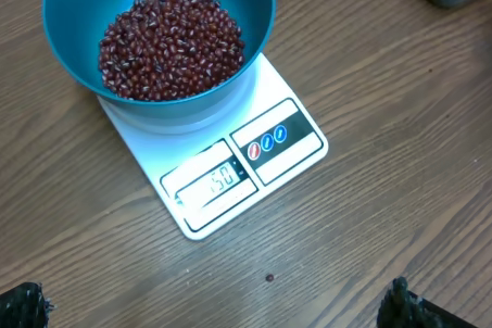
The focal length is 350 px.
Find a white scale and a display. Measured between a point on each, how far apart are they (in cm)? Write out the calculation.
White scale: at (218, 160), depth ≈ 30.8 cm
Display: at (213, 184), depth ≈ 30.5 cm
Difference across the image ≈ 2.1 cm
Depth difference = 30.8 − 30.5 = 0.3 cm
Total distance = √(difference across the image² + depth difference²) = √(2.1² + 0.3²) = 2.1 cm
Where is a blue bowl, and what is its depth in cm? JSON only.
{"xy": [83, 4], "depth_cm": 28.3}
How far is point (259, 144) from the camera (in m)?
0.313
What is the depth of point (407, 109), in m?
0.344
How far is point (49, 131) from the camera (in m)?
0.334
